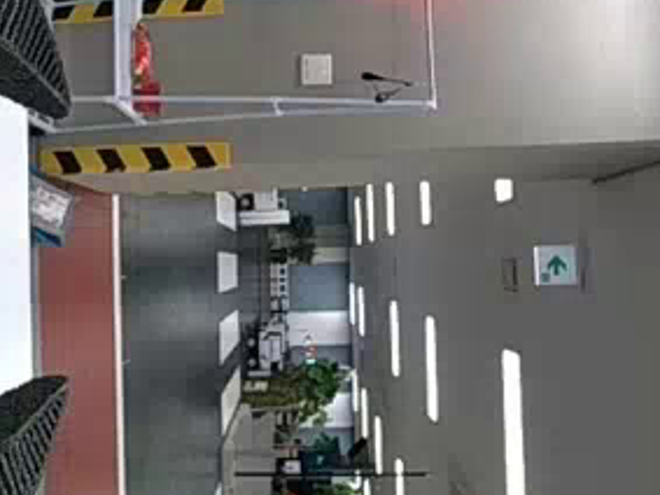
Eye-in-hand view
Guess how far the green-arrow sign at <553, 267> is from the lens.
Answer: 302.9 centimeters
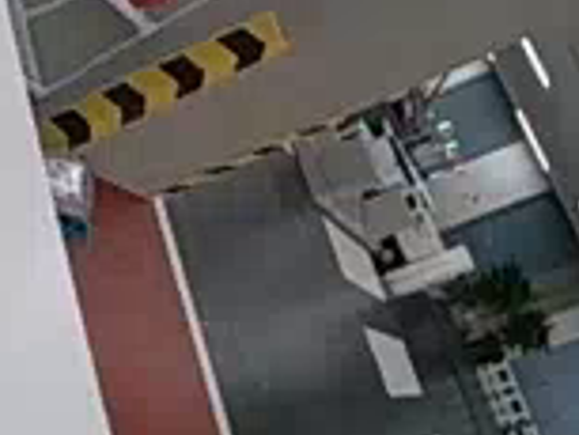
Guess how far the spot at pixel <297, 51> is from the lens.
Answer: 234.2 centimeters
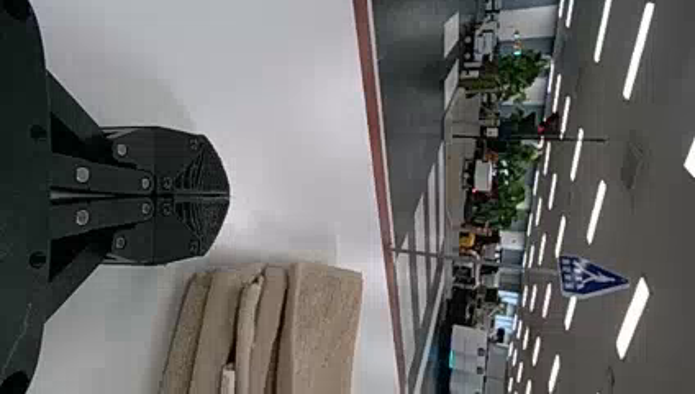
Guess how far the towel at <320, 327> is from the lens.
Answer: 30.4 centimeters
